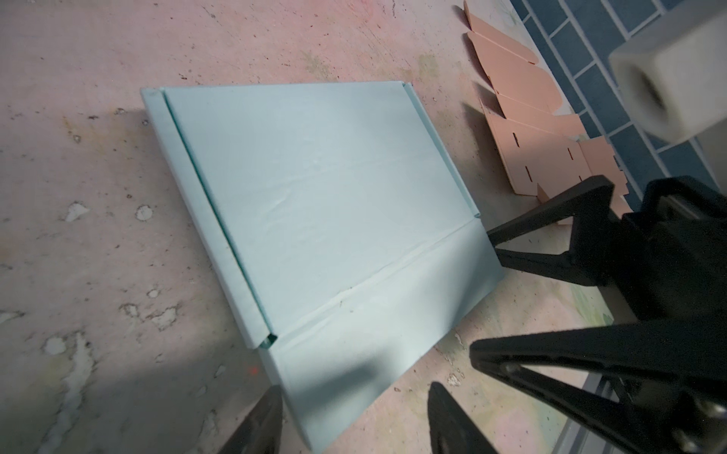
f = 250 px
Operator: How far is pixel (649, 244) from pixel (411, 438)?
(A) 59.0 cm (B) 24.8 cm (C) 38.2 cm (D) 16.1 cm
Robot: D
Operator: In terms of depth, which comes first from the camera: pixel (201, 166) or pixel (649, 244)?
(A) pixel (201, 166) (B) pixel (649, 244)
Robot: A
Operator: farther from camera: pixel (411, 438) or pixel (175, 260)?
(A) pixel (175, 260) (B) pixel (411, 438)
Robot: B
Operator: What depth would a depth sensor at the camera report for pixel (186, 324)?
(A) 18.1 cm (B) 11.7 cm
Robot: B
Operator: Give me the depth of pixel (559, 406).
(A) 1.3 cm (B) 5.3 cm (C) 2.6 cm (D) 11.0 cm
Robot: D
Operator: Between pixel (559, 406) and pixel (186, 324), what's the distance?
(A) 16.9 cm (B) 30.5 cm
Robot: A
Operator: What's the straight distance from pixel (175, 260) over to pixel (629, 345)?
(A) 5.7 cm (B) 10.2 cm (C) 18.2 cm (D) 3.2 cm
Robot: C
